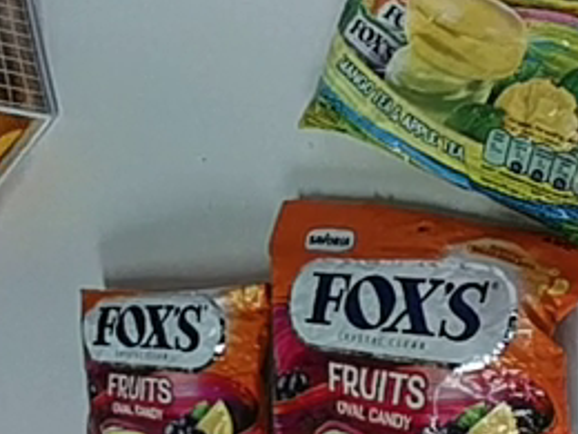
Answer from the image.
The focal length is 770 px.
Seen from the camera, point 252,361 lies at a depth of 12.2 inches.
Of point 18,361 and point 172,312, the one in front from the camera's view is point 172,312.
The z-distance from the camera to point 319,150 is 12.9 inches.
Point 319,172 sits 12.9 inches from the camera.
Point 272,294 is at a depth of 12.1 inches.
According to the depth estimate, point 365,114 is 11.3 inches from the camera.
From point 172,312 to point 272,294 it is 2.0 inches.
